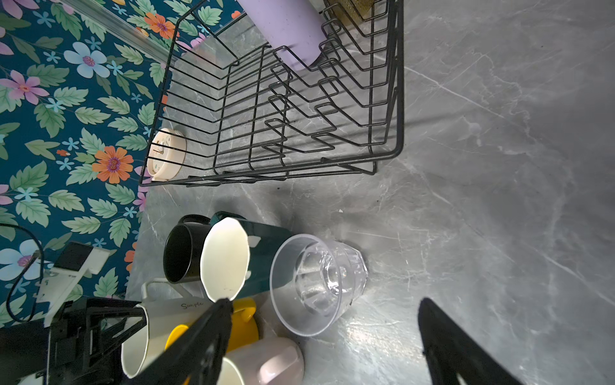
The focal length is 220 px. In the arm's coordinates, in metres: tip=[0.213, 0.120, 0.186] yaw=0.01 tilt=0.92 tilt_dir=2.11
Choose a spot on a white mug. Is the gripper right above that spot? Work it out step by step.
White mug: at (167, 313)
Where the gripper would land: (409, 275)
Error right in the picture ≈ -0.326 m
Error up in the picture ≈ -0.055 m
Picture right, in the arm's axes = (cos(yaw), sin(yaw)) = (cos(0.01), sin(0.01)) = (1.000, 0.010)
Picture up, in the arm's axes = (-sin(yaw), cos(yaw)) = (-0.010, 1.000)
Move = error right * picture right + error up * picture up = -0.326 * (1.000, 0.010) + (-0.055) * (-0.010, 1.000) = (-0.325, -0.058) m
Goal = tip + move = (0.213, 0.120) + (-0.325, -0.058) = (-0.112, 0.062) m
Length of the move = sqrt((-0.325)^2 + (-0.058)^2) = 0.330 m
Lined up (within 0.02 m)? 0.330 >= 0.02, so no
